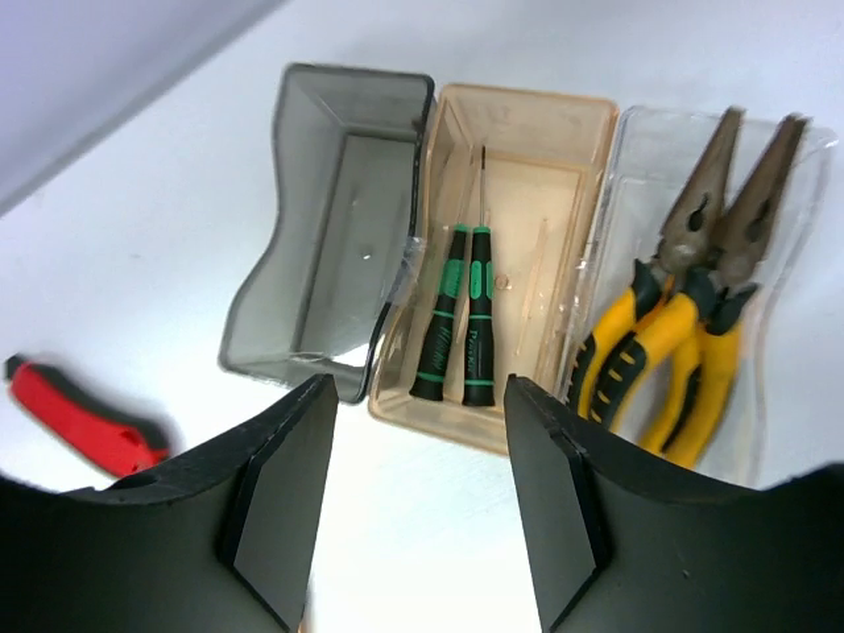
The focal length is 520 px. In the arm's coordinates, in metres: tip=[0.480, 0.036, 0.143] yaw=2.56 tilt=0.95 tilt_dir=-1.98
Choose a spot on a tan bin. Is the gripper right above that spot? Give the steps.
Tan bin: pixel (528, 100)
Going straight down, the gripper lands at: (478, 371)
Error right in the image ≈ 0.030 m
Error up in the image ≈ 0.124 m
Image right, in the arm's axes = (cos(yaw), sin(yaw)) = (cos(2.56), sin(2.56)) = (-0.836, 0.549)
Image up, in the arm's axes = (-sin(yaw), cos(yaw)) = (-0.549, -0.836)
Move = error right * image right + error up * image up = 0.030 * (-0.836, 0.549) + 0.124 * (-0.549, -0.836) = (-0.093, -0.087) m
New position = tip + move = (0.480, 0.036) + (-0.093, -0.087) = (0.387, -0.051) m
Distance to move = sqrt((-0.093)^2 + (-0.087)^2) = 0.127 m
Lined up (within 0.02 m)? 0.127 >= 0.02, so no
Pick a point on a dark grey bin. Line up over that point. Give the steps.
Dark grey bin: pixel (284, 263)
Going straight down, the gripper lands at: (478, 371)
Error right in the image ≈ -0.105 m
Error up in the image ≈ 0.060 m
Image right, in the arm's axes = (cos(yaw), sin(yaw)) = (cos(2.56), sin(2.56)) = (-0.836, 0.549)
Image up, in the arm's axes = (-sin(yaw), cos(yaw)) = (-0.549, -0.836)
Move = error right * image right + error up * image up = -0.105 * (-0.836, 0.549) + 0.060 * (-0.549, -0.836) = (0.055, -0.108) m
New position = tip + move = (0.480, 0.036) + (0.055, -0.108) = (0.535, -0.072) m
Distance to move = sqrt(0.055^2 + (-0.108)^2) = 0.121 m
Lined up before the move (within 0.02 m)? 0.121 >= 0.02, so no
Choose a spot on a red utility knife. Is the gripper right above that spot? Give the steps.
Red utility knife: pixel (87, 417)
Going straight down, the gripper lands at: (478, 371)
Error right in the image ≈ -0.250 m
Error up in the image ≈ -0.031 m
Image right, in the arm's axes = (cos(yaw), sin(yaw)) = (cos(2.56), sin(2.56)) = (-0.836, 0.549)
Image up, in the arm's axes = (-sin(yaw), cos(yaw)) = (-0.549, -0.836)
Move = error right * image right + error up * image up = -0.250 * (-0.836, 0.549) + (-0.031) * (-0.549, -0.836) = (0.226, -0.111) m
New position = tip + move = (0.480, 0.036) + (0.226, -0.111) = (0.706, -0.075) m
Distance to move = sqrt(0.226^2 + (-0.111)^2) = 0.252 m
Lined up (within 0.02 m)? 0.252 >= 0.02, so no
